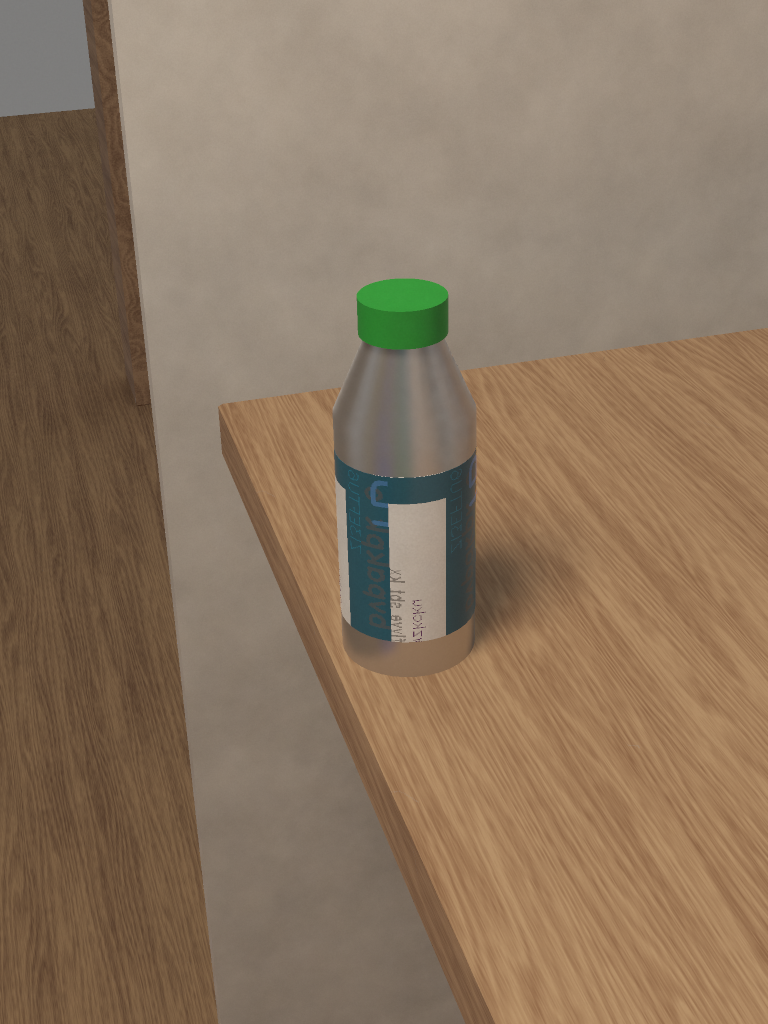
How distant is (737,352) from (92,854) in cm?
122.1

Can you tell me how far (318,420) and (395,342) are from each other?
24.0cm

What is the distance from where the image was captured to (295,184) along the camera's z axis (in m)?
0.914

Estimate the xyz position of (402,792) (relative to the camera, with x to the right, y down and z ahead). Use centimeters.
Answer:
(0.6, 9.0, 48.5)

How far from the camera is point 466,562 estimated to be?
529mm

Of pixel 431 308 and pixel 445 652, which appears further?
pixel 445 652

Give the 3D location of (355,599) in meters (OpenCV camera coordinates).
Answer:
(-0.010, 0.031, 0.534)

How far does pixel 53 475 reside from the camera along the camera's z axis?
8.563ft

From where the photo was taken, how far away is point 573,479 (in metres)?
0.666

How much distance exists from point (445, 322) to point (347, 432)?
0.049m

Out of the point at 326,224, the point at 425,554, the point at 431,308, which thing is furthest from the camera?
the point at 326,224

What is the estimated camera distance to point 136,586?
2.289m

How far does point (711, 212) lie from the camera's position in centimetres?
100.1

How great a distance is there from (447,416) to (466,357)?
51.0 cm

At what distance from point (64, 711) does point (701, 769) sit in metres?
1.626

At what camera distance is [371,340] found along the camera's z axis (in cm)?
49.1

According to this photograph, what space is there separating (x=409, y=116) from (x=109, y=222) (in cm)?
197.4

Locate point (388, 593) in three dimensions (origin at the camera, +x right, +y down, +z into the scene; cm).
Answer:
(0.2, 2.8, 52.3)

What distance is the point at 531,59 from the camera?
91.8 cm

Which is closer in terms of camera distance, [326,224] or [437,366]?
[437,366]

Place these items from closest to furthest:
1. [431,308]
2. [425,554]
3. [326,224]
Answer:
[431,308] → [425,554] → [326,224]

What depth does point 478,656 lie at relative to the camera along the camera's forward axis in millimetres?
550
